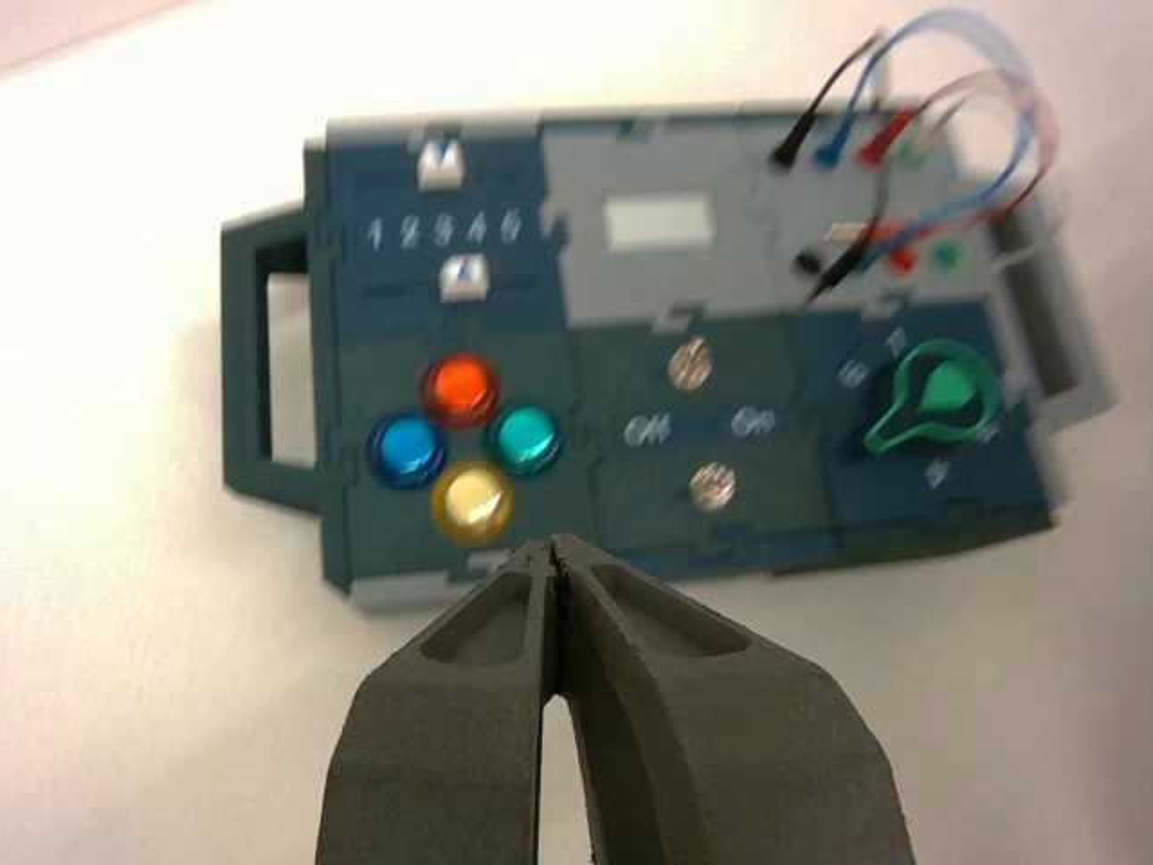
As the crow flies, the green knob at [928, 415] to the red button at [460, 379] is 19.3 centimeters.
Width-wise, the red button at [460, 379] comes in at 3.0 centimeters.
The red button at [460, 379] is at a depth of 32.0 centimeters.
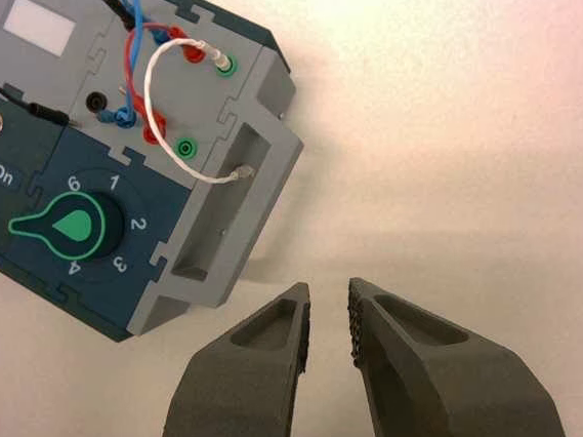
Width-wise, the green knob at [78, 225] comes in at 4.0 centimeters.
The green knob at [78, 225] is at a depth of 26.0 centimeters.
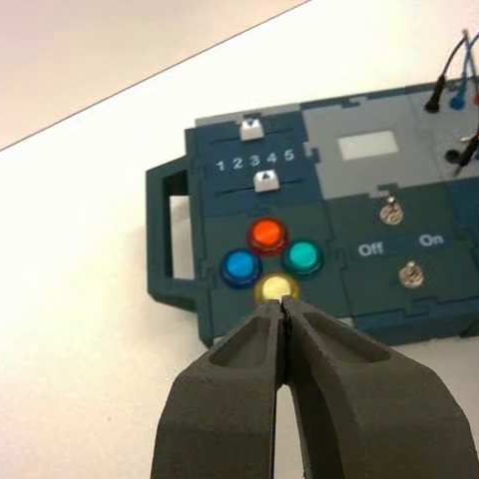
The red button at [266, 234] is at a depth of 33.5 centimeters.
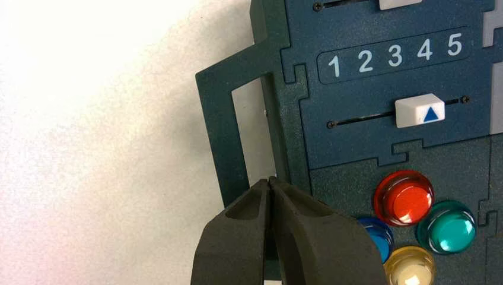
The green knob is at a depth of 14.0 centimeters.
